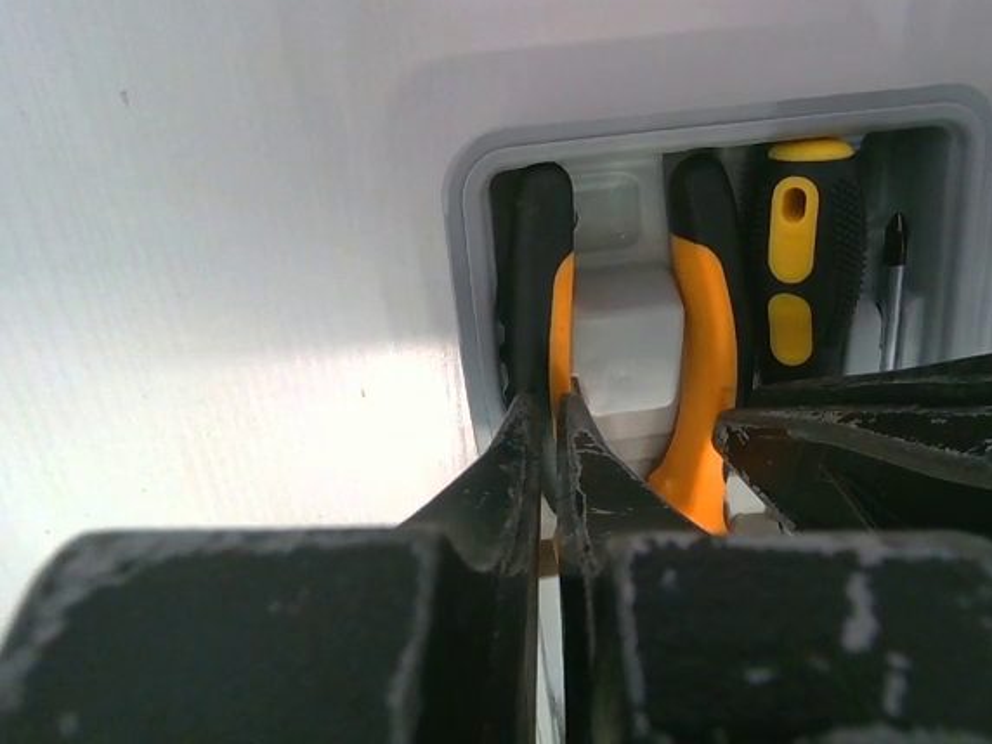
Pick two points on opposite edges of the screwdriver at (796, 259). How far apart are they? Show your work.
Physical size: about 2.4 cm
Endpoints: (750, 265), (864, 252)
Size in the image = sqrt((864 - 750)^2 + (265 - 252)^2) = 115 px
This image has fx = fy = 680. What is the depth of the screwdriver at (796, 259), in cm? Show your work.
Distance = focal length * physical size / size in the image = 680 * 2.4 / 115 = 14.2 cm
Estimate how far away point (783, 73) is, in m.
0.15
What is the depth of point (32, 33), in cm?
13.8
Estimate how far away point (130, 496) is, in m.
0.18
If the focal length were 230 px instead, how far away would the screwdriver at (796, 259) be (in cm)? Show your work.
Distance = focal length * physical size / size in the image = 230 * 2.4 / 115 = 4.8 cm
